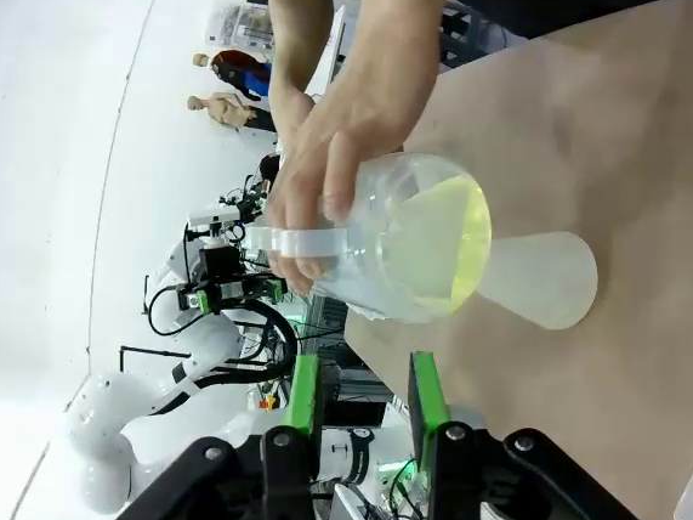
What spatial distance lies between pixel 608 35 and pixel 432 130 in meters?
0.410

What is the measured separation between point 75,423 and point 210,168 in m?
4.357

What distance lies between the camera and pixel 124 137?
4256 millimetres

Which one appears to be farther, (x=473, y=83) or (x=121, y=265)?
(x=121, y=265)

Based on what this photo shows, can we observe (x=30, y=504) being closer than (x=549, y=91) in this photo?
No

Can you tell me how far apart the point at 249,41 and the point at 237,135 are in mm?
1147

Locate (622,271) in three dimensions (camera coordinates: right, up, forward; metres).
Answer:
(0.265, -0.010, 0.366)

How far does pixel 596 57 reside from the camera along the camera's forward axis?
1.365 ft

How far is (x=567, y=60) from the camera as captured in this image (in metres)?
0.463

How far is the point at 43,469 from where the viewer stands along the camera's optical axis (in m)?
2.858

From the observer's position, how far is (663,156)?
1.079ft

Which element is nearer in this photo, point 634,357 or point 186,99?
point 634,357

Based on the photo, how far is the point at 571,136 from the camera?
1.483 ft

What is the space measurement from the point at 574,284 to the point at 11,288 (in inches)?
208.81

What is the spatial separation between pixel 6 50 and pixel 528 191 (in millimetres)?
5448

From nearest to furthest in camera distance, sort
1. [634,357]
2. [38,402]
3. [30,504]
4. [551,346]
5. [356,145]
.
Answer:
[356,145] < [634,357] < [551,346] < [30,504] < [38,402]

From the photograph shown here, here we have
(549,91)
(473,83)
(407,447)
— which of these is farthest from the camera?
(407,447)

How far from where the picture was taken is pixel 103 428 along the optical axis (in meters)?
0.673

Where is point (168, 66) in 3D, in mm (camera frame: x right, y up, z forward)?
(-1992, 2169, 4307)

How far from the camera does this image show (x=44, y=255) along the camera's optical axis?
13.229 ft

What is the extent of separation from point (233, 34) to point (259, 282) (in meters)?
4.892

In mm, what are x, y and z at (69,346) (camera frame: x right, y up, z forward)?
(-3183, -987, 4285)

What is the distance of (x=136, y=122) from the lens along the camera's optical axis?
4.283 metres
